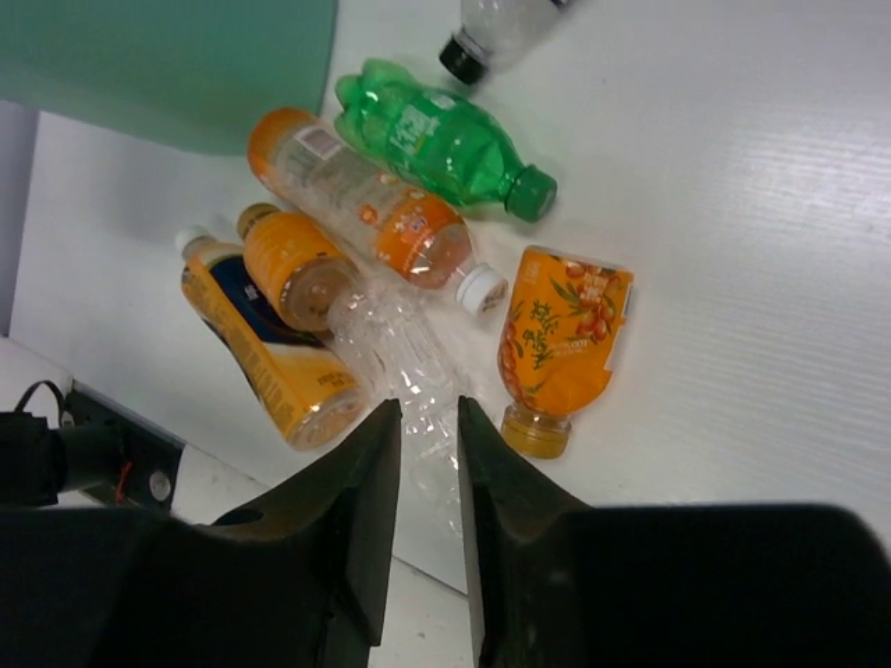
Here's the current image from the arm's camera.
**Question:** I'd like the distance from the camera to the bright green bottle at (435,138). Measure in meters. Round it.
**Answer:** Estimated at 0.32 meters.

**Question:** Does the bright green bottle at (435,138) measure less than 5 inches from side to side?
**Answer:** yes

